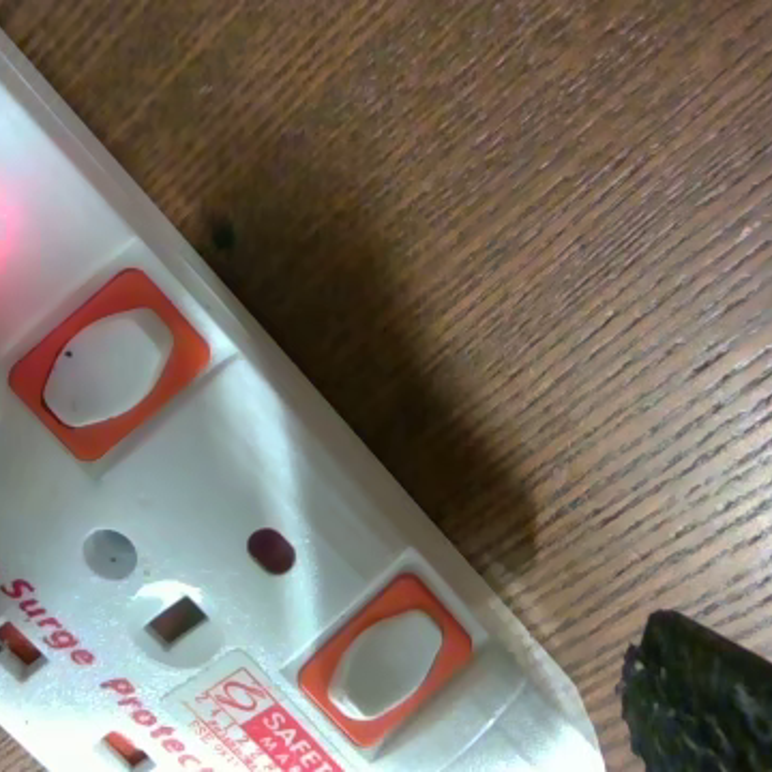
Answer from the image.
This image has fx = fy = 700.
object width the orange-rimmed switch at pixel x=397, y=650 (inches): 0.9
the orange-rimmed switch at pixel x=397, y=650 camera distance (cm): 9.4
